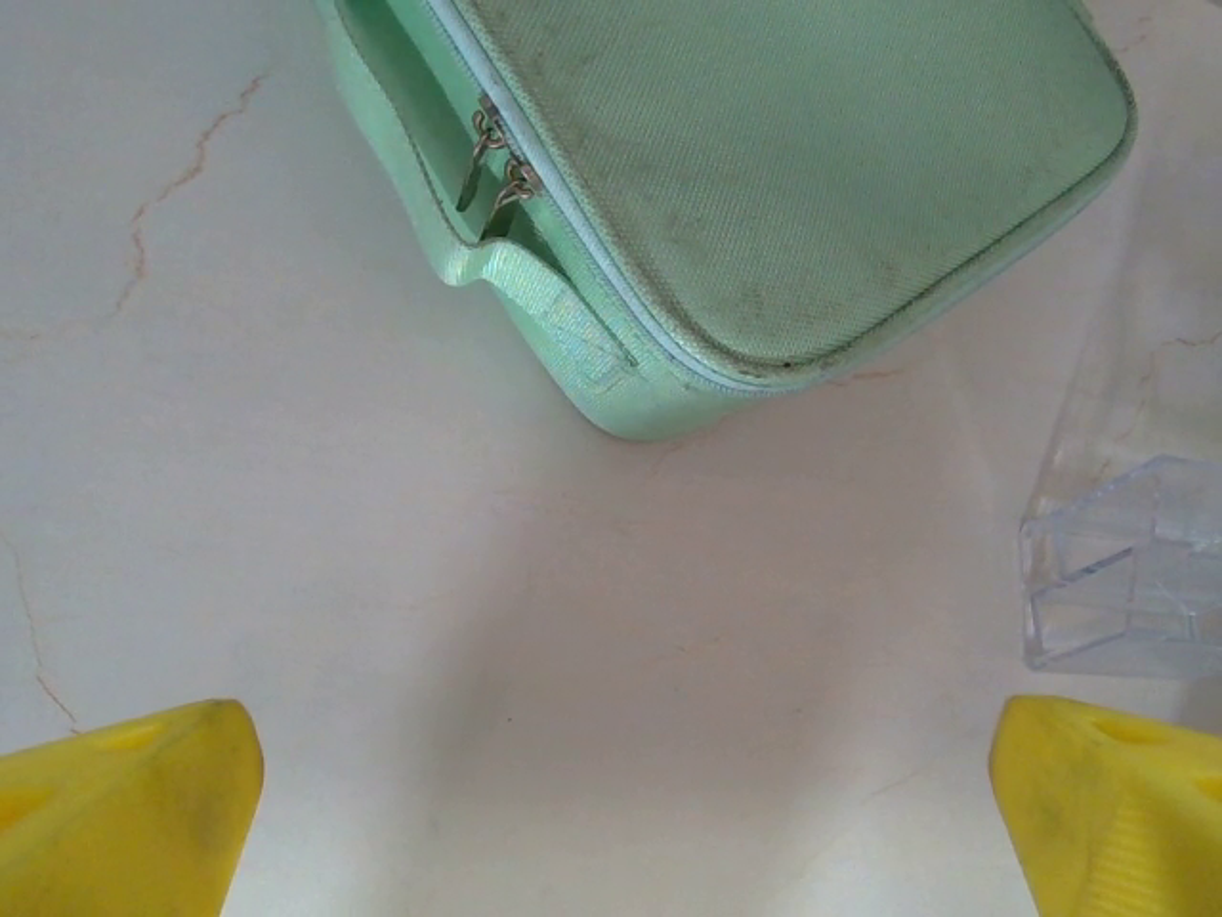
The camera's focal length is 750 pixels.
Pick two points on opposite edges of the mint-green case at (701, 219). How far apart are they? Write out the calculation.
Physical span: about 20.9 cm
Opposite edges: (413, 219), (1068, 219)
Span in pixels = 1068 - 413 = 655 px
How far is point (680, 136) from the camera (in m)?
0.198
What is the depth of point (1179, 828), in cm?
6.4
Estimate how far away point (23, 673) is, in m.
0.202
